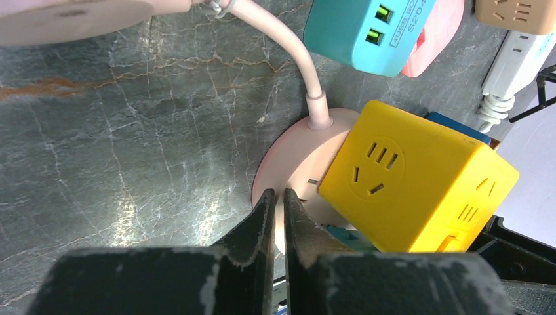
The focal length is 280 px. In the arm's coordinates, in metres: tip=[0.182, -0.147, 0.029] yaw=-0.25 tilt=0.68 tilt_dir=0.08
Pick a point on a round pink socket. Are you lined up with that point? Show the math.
Round pink socket: pixel (283, 164)
Spot straight below the gripper: (258, 174)
Error right in the image: about 0.008 m
Error up in the image: about 0.011 m
Image right, in the arm's axes = (cos(yaw), sin(yaw)) = (cos(-0.25), sin(-0.25)) = (0.969, -0.247)
Image up, in the arm's axes = (-sin(yaw), cos(yaw)) = (0.247, 0.969)
Move = error right * image right + error up * image up = 0.008 * (0.969, -0.247) + 0.011 * (0.247, 0.969) = (0.010, 0.009) m
New position = tip + move = (0.182, -0.147) + (0.010, 0.009) = (0.192, -0.138) m
Distance to move = sqrt(0.010^2 + 0.009^2) = 0.013 m
Lined up (within 0.02 m)? 0.013 < 0.02, so yes
